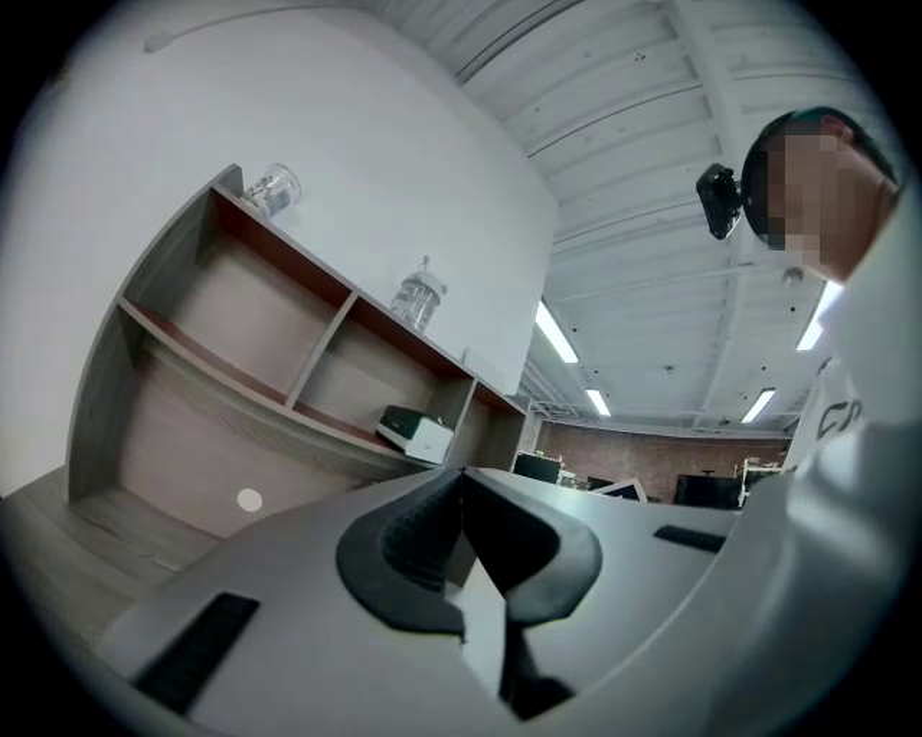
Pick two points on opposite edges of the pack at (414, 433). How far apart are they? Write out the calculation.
Real size: about 7.4 cm
Endpoints: (405, 453), (424, 415)
Size in pixels = sqrt((424 - 405)^2 + (453 - 415)^2) = 42 px
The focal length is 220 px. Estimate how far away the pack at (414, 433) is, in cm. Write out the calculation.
Distance from the camera = focal length * real size / size in pixels = 220 * 7.4 / 42 = 38.8 cm
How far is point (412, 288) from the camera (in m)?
0.431
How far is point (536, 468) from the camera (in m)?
2.487
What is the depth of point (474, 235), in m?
0.707
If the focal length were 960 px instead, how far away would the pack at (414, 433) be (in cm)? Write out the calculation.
Distance from the camera = focal length * real size / size in pixels = 960 * 7.4 / 42 = 169.1 cm
